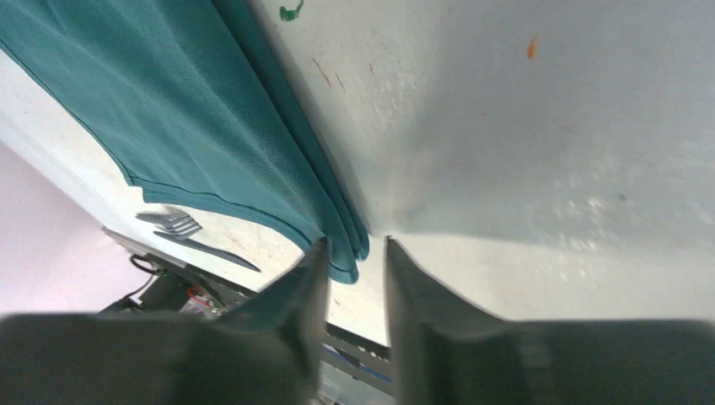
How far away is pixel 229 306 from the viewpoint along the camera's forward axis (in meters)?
0.560

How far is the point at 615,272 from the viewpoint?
10.7cm

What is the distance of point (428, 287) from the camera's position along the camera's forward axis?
0.306 feet

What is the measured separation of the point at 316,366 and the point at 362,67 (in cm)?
8.2

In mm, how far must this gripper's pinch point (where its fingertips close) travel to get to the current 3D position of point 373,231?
17

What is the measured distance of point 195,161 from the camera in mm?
206

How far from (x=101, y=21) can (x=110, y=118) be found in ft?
0.325

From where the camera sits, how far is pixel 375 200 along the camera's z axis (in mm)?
145

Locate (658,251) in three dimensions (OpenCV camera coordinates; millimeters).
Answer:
(78, 13, 94)

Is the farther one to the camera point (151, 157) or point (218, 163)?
point (151, 157)

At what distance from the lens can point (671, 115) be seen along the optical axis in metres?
0.070

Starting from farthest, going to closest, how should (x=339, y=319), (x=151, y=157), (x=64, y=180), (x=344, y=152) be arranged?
1. (x=64, y=180)
2. (x=339, y=319)
3. (x=151, y=157)
4. (x=344, y=152)

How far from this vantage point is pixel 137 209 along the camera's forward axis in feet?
1.346

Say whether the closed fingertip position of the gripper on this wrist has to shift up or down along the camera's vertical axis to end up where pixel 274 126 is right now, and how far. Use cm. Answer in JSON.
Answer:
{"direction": "up", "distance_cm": 4.3}

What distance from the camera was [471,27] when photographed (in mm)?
77

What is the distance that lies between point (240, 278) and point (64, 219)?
0.570m

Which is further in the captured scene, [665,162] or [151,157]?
[151,157]

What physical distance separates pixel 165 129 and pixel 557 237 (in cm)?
19.3

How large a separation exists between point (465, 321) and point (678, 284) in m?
0.073

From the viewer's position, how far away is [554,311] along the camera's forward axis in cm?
13.7

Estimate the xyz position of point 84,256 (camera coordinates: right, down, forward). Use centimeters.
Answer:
(-58.0, 11.4, 75.6)

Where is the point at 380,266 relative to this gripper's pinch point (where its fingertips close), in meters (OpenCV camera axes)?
(0.012, 0.016, 0.038)

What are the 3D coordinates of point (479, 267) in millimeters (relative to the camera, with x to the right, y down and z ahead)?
(46, 25, 142)

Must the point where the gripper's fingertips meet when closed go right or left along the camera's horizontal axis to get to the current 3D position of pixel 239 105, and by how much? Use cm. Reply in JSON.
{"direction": "left", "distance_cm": 4.0}

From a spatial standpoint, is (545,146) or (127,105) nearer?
(545,146)

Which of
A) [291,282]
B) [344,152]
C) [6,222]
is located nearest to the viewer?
[291,282]

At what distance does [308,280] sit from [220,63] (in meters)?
0.074
